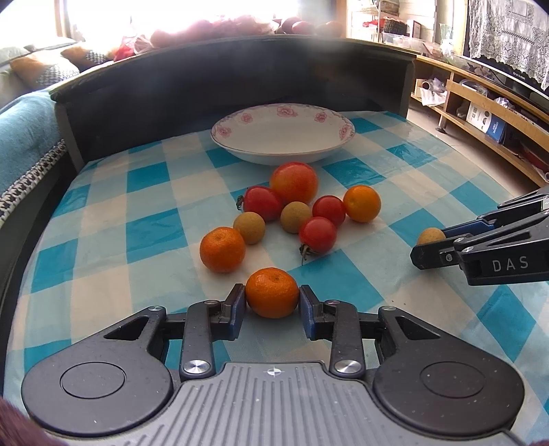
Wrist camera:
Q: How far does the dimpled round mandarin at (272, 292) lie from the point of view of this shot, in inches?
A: approx. 5.5 in
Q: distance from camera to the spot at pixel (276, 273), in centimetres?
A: approx. 14.8 cm
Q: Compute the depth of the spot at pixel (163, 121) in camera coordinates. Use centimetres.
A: approx. 34.4 cm
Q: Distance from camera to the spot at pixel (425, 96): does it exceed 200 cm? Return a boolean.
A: false
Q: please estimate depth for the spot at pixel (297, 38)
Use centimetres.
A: approx. 30.0 cm
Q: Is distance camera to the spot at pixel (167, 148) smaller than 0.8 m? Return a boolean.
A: true
